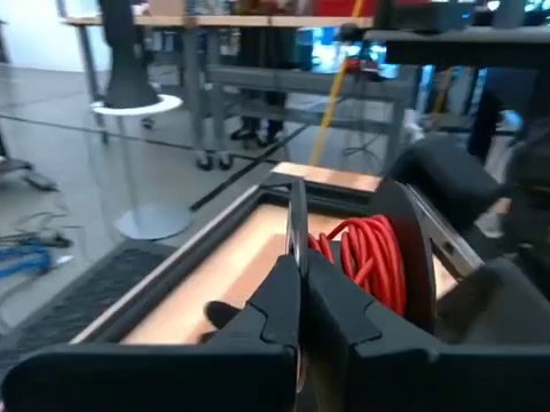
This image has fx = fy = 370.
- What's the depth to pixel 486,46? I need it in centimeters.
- About 71.5 centimeters.
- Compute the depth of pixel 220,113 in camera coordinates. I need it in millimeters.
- Its depth is about 2495 millimeters.
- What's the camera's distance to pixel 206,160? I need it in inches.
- Its depth is about 105.0 inches.
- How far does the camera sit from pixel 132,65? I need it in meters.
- Around 1.588 meters.
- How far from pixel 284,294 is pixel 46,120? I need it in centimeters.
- That's roughly 422.3 centimeters.
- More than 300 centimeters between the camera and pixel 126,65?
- no
